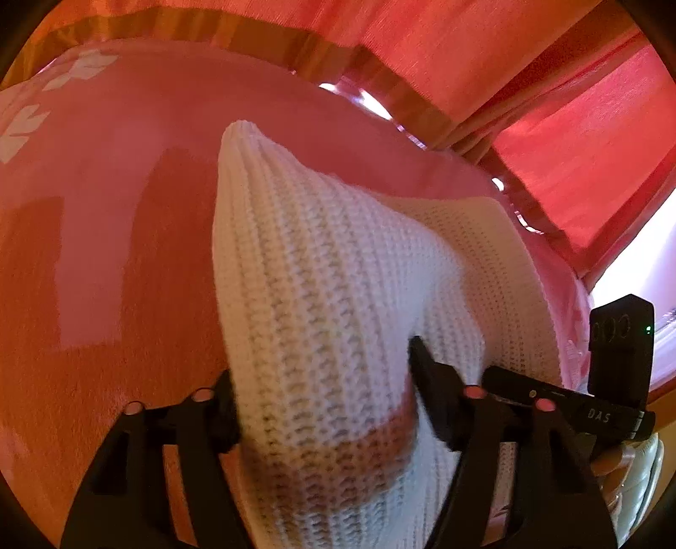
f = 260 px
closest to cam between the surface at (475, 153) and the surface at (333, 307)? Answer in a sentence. Of the surface at (475, 153) and the surface at (333, 307), the lower depth value goes to the surface at (333, 307).
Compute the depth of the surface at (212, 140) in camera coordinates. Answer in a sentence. The camera sees the surface at (212, 140) at a depth of 17.3 cm.
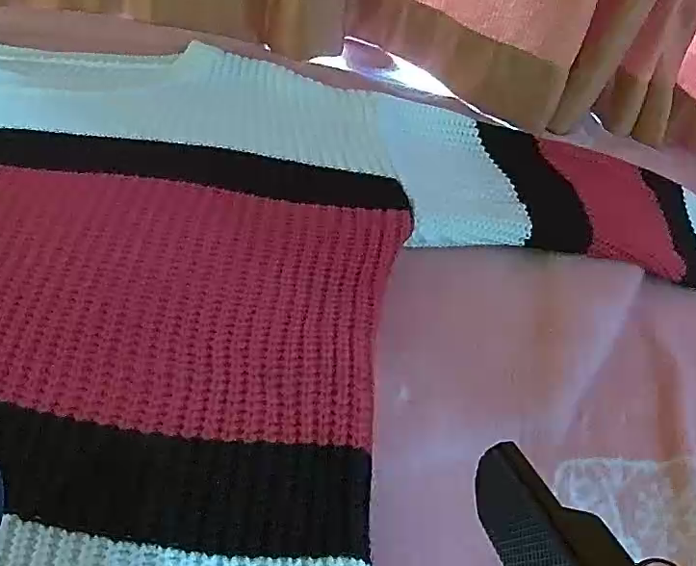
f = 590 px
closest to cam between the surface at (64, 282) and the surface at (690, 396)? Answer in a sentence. Of the surface at (64, 282) and the surface at (690, 396), the lower depth value goes to the surface at (64, 282).
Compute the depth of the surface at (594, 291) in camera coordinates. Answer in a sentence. The camera sees the surface at (594, 291) at a depth of 36.7 cm.
